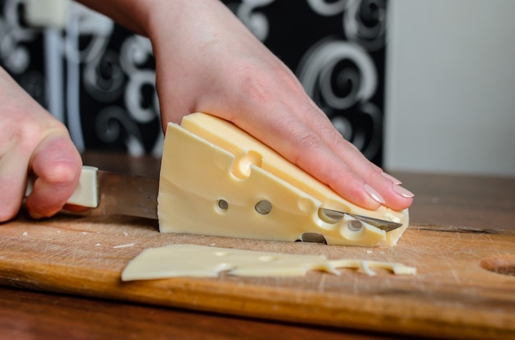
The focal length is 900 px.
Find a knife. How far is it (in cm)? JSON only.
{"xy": [147, 189], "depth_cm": 59.0}
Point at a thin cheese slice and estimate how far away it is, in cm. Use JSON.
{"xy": [238, 264], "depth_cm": 47.4}
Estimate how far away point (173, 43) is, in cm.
62.7
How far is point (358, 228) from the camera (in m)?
0.535
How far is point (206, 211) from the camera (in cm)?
55.7
